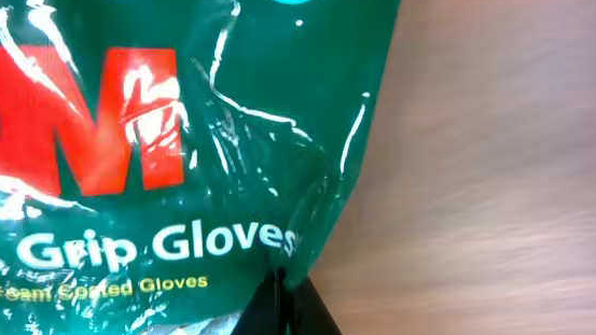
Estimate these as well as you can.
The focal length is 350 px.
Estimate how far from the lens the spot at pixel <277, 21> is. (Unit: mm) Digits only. 80
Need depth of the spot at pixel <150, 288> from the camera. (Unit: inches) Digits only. 3.6
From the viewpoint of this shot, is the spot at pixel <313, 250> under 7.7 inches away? yes
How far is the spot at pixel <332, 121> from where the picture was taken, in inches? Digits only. 3.6
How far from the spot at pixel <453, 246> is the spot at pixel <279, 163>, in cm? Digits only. 6.1
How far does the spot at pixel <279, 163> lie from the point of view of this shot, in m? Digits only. 0.089
